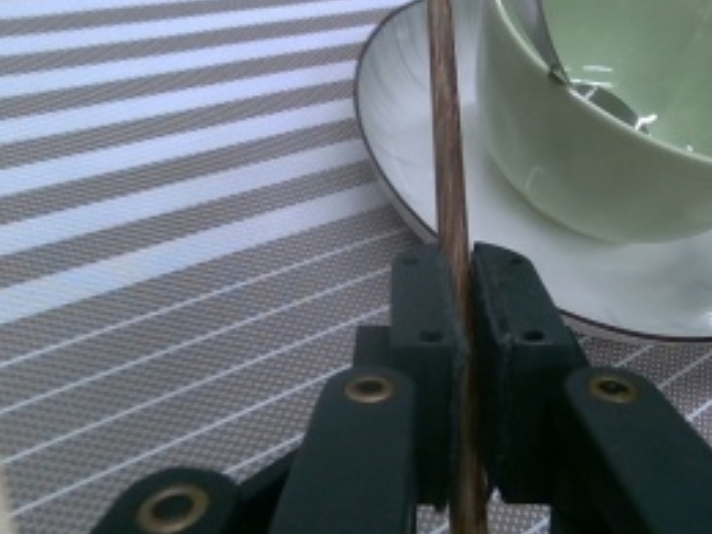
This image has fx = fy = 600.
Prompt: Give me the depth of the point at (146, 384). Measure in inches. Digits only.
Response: 6.5

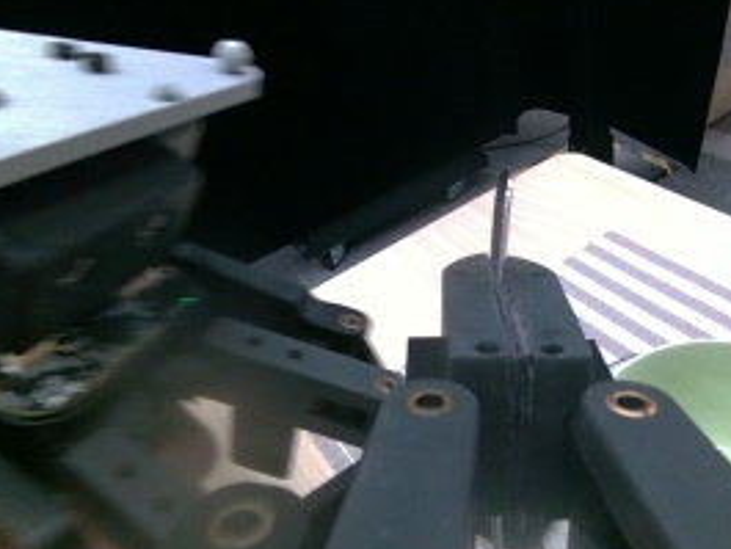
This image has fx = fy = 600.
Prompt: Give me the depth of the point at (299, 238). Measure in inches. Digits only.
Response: 57.9

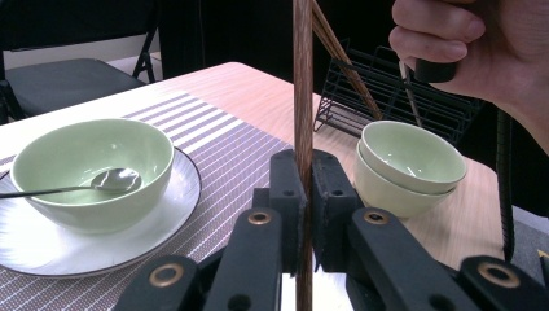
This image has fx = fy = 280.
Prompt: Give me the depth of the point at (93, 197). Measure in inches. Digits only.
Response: 10.3

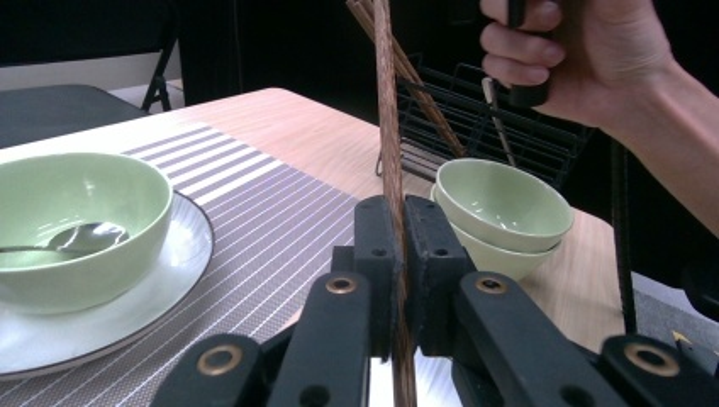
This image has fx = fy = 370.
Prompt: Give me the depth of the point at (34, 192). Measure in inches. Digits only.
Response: 10.0

